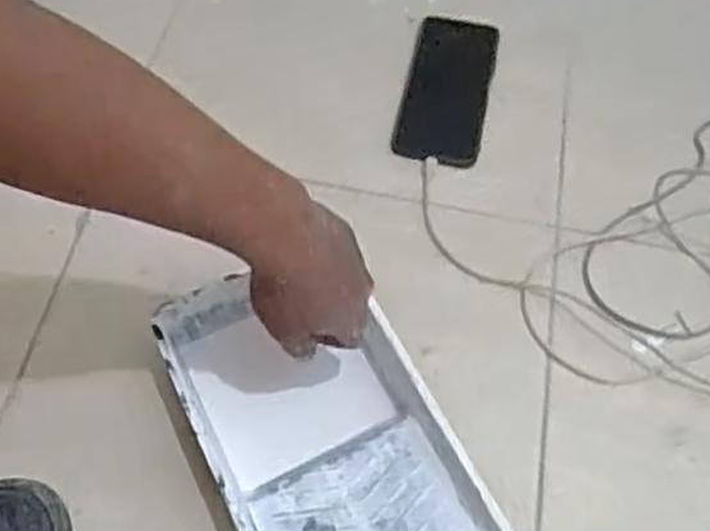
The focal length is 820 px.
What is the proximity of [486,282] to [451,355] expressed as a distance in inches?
2.74

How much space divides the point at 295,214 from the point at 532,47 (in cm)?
47.9

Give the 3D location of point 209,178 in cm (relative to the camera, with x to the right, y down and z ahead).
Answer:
(-7.0, -4.2, 38.5)

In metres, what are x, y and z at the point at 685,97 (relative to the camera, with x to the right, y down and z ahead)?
(0.334, -0.173, 0.843)

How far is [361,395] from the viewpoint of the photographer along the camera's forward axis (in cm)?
63.1

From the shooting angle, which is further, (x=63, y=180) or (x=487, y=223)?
(x=487, y=223)

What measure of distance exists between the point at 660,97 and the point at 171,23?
503 millimetres

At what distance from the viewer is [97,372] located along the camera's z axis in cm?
65.5

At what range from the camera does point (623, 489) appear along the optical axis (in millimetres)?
617

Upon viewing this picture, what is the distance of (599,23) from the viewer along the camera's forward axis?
0.831 meters

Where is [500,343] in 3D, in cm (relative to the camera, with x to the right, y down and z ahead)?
(11.3, 5.9, 66.4)

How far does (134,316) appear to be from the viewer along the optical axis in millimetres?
670

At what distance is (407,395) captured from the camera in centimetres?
60.1

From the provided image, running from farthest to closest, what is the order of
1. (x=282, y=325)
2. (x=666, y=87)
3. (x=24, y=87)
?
(x=666, y=87) > (x=282, y=325) > (x=24, y=87)

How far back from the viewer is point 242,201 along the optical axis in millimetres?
406

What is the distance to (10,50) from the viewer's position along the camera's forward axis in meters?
0.300

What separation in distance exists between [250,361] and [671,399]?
12.54 inches

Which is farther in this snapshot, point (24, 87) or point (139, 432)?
point (139, 432)

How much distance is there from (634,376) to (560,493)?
111mm

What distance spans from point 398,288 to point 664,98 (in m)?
0.382

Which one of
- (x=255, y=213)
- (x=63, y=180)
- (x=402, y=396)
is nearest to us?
(x=63, y=180)

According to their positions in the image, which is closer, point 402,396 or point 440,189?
point 402,396

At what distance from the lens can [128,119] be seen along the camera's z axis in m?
0.345
